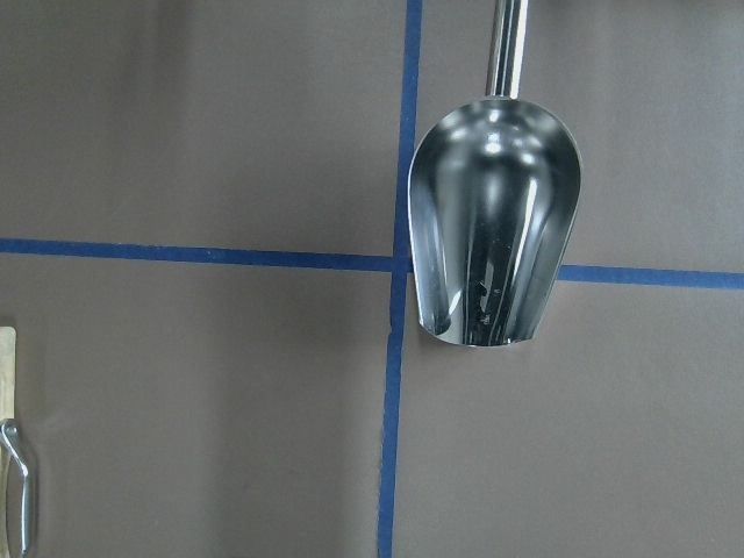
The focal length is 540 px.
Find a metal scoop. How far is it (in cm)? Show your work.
Pixel: (494, 177)
Edge pixels: (494, 27), (494, 344)
Span in the image = 344 - 27 = 317 px
Physical span ≈ 18.5 cm
Distance = focal length × physical span / span in the image = 540 × 18.5 / 317 = 31.5 cm
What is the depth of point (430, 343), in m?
0.348
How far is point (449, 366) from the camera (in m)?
0.347
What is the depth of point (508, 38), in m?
0.302
